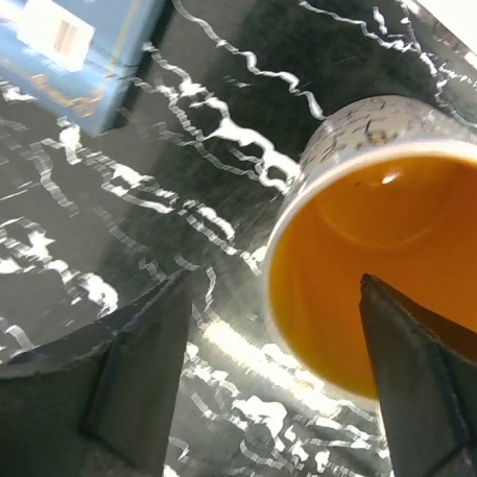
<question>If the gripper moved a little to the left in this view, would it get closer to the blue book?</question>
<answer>yes</answer>
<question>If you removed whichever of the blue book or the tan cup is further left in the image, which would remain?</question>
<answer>the tan cup</answer>
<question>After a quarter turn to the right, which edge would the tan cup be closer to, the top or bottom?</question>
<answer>bottom</answer>
